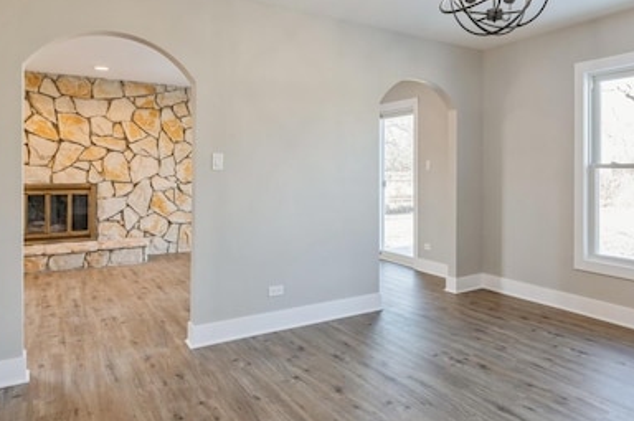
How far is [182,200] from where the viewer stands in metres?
8.37

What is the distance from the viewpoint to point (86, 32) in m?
3.69

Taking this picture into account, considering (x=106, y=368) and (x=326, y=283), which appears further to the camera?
(x=326, y=283)

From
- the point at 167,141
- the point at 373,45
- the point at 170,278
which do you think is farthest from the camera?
the point at 167,141

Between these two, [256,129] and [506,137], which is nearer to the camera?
[256,129]

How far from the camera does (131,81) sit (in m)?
7.77

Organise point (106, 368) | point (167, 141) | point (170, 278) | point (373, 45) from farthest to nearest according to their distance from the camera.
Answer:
point (167, 141) → point (170, 278) → point (373, 45) → point (106, 368)

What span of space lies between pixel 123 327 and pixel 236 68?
2433mm

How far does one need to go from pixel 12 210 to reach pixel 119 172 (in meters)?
4.45

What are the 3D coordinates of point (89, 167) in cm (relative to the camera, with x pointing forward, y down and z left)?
(770, -65, 314)

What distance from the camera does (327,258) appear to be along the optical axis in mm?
4705

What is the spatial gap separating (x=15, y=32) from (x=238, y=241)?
2.08m

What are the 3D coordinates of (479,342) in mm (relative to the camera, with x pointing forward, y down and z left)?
(3954, 1039, -1298)

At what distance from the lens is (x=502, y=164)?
528 centimetres

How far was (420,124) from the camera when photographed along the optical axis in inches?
256

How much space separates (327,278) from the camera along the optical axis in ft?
15.5

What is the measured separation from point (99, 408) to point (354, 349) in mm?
1669

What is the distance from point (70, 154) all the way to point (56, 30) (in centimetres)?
434

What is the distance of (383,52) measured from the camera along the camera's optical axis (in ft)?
15.6

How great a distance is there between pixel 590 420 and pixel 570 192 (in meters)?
2.45

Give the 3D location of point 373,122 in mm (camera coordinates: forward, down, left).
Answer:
(4741, -845, -556)

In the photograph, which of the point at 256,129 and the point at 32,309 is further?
the point at 32,309

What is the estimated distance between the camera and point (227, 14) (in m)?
4.09
